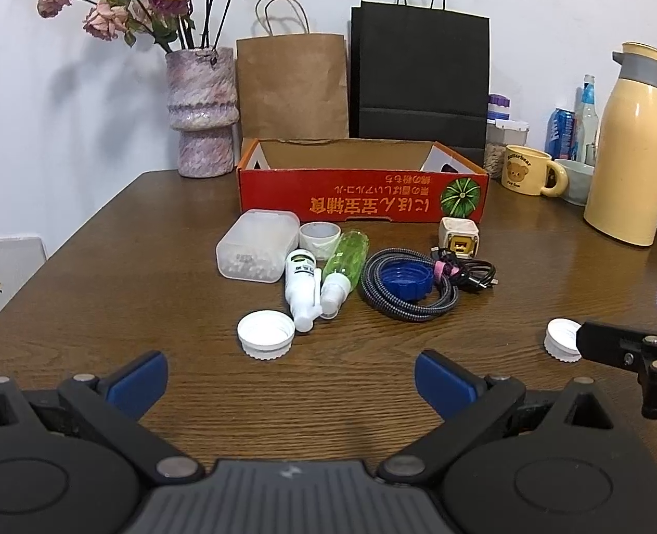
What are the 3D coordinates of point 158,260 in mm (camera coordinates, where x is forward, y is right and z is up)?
(394, -184, 7)

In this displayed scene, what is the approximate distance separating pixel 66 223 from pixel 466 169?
890 millimetres

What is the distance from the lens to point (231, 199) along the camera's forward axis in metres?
0.576

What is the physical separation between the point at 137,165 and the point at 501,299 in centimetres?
75.6

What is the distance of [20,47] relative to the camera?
0.572 m

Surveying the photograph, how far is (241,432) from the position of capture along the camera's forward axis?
210 mm

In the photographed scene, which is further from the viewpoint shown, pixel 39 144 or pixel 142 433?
pixel 39 144

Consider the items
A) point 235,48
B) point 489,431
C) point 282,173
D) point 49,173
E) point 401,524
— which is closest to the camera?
point 401,524

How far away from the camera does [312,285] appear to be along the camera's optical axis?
0.310 meters

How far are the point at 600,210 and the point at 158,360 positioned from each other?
63.9cm

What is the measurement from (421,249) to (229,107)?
1.435 ft

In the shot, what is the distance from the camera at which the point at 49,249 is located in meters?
0.823

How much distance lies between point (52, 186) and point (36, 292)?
1.958 feet

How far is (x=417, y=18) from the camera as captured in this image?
1.901ft

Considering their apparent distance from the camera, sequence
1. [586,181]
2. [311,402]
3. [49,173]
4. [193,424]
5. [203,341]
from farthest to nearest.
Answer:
[49,173] > [586,181] > [203,341] > [311,402] > [193,424]

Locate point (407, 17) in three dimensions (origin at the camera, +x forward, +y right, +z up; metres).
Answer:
(0.578, 0.150, 0.440)

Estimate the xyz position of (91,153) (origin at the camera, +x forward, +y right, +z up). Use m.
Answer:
(0.727, -0.529, 0.256)

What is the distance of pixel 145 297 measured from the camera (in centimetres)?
33.1

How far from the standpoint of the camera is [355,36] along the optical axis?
0.621 m

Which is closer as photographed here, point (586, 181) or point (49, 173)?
point (586, 181)

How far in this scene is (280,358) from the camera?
10.62 inches

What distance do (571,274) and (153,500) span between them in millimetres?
467

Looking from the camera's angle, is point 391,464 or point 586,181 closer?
point 391,464
